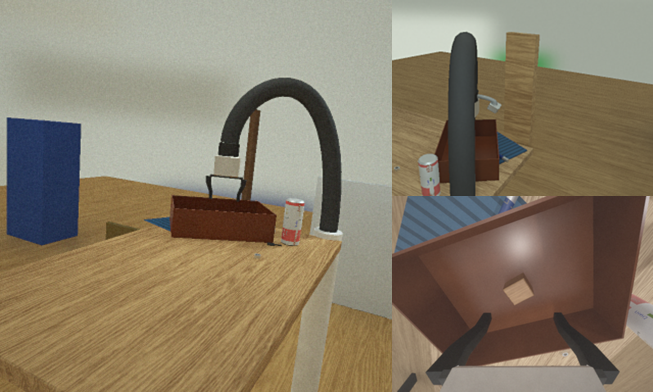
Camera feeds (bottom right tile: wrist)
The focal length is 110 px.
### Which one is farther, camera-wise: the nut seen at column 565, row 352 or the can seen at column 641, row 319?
The nut.

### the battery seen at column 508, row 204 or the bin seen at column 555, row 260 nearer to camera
The battery.

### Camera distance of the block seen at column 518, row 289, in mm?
194mm.

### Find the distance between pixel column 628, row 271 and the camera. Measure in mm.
137mm.

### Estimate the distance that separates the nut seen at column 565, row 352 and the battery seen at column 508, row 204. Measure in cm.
36.4cm.

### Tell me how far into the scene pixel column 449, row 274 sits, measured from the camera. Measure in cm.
21.5cm.

